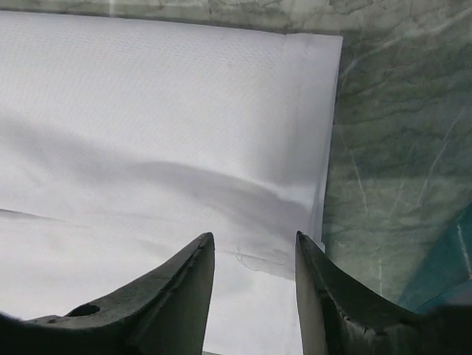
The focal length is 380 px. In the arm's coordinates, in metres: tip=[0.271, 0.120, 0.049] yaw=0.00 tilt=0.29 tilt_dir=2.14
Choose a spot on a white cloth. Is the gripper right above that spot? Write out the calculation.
White cloth: pixel (113, 140)
Going straight down, the gripper lands at: (267, 193)
Gap right in the picture ~ -0.072 m
Gap up in the picture ~ 0.022 m
Picture right, in the arm's axes = (cos(yaw), sin(yaw)) = (cos(0.00), sin(0.00)) = (1.000, 0.000)
Picture up, in the arm's axes = (-sin(yaw), cos(yaw)) = (0.000, 1.000)
Move = gap right * picture right + gap up * picture up = -0.072 * (1.000, 0.000) + 0.022 * (0.000, 1.000) = (-0.072, 0.022) m
Target = tip + move = (0.271, 0.120) + (-0.072, 0.022) = (0.199, 0.142) m
Distance to move = sqrt((-0.072)**2 + 0.022**2) = 0.075 m
Lined up (within 0.02 m)? 0.075 >= 0.02, so no
